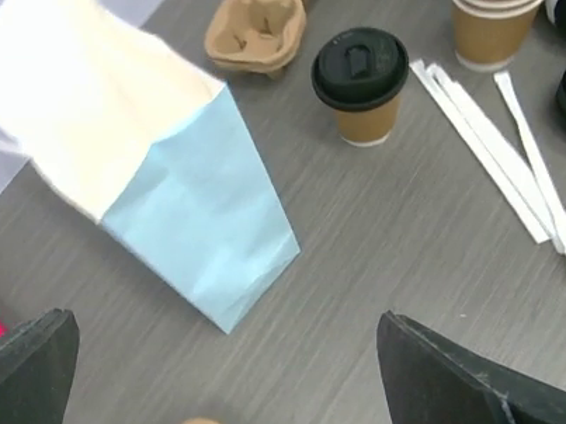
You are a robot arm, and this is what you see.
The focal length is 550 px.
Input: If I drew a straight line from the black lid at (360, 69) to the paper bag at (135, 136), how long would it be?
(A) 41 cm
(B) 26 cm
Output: (B)
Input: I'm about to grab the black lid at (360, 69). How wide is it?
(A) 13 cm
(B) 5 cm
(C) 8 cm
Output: (C)
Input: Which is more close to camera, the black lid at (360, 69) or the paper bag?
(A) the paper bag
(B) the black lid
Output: (A)
